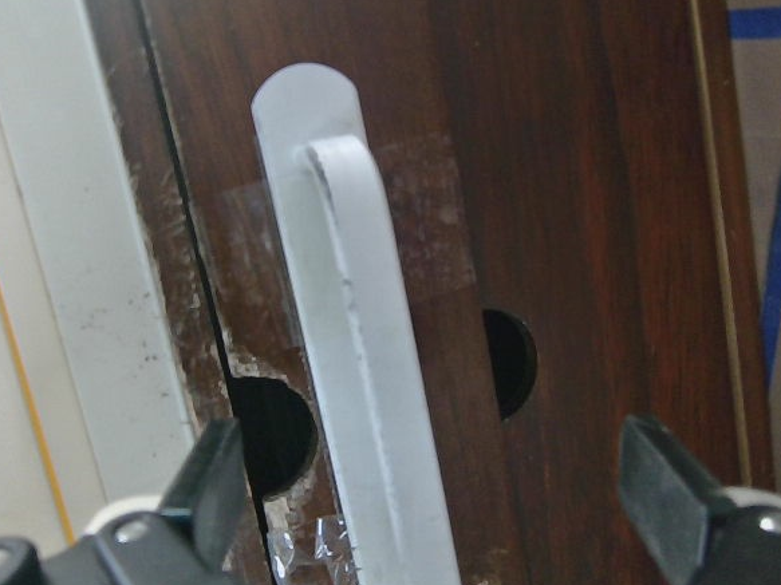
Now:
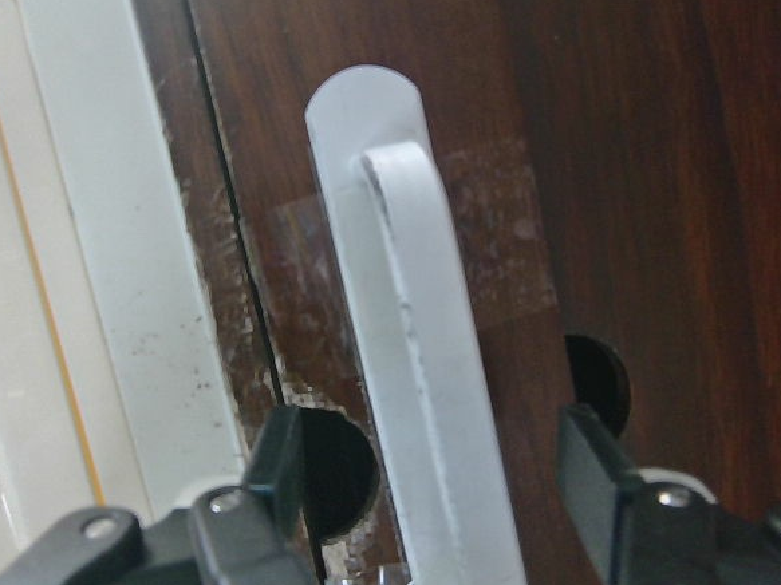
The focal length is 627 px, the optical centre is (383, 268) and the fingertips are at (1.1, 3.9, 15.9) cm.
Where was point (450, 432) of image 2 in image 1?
[385, 393]
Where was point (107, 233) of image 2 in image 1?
[57, 213]
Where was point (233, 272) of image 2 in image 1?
[182, 251]
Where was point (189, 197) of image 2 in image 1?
[139, 180]
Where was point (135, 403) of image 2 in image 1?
[84, 375]
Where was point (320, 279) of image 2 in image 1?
[265, 258]
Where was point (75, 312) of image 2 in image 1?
[24, 289]
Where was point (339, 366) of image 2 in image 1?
[282, 337]
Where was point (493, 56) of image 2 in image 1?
[422, 58]
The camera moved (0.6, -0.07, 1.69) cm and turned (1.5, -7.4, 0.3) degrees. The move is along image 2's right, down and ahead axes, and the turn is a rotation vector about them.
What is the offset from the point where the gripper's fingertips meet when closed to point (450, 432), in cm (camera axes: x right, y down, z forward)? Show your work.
Match in image 1: (385, 393)
Lens distortion: small
Without the rotation = (385, 393) rotated by (-1.5, 7.4, -0.3) degrees = (467, 411)
Parallax in y = 411 - 432 = -21 px
Pixels from centre = 411 - 268 = 143 px
Depth = (focal length * move down - pixels from centre * move ahead) / parallax = (627 * (-0.07) - 143 * 1.69) / (-21) = (-43.89 - 241.67) / (-21) = -285.56 / (-21) = 13.6 cm
Right of the camera = (x - centre x) * depth / focal length = (450 - 383) * 13.6 / 627 = 1.5 cm
Down from the camera = (y - centre y) * depth / focal length = (432 - 268) * 13.6 / 627 = 3.6 cm
From the fingertips = (right, down, depth) - fingertips = (1.5, 3.6, 13.6) - (1.1, 3.9, 15.9) = (0.4, -0.3, -2.3) cm
Between the fingers? yes
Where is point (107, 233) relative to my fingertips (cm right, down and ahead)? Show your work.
Match in image 1: (57, 213)
Lens distortion: small
Without the rotation = (57, 213) rotated by (-1.5, 7.4, -0.3) degrees = (154, 234)
Parallax in x = 154 - 107 = 47 px
Pixels from centre = 154 - 383 = -229 px
Depth = (focal length * move right - pixels from centre * move ahead) / parallax = (627 * 0.6 - (-229) * 1.69) / 47 = (376.2 - (-387.01)) / 47 = 763.21 / 47 = 16.2 cm
Right of the camera = (x - centre x) * depth / focal length = (107 - 383) * 16.2 / 627 = -7.1 cm
Down from the camera = (y - centre y) * depth / focal length = (233 - 268) * 16.2 / 627 = -0.9 cm
From the fingertips = (right, down, depth) - fingertips = (-7.1, -0.9, 16.2) - (1.1, 3.9, 15.9) = (-8.2, -4.8, 0.3) cm
Between the fingers? no
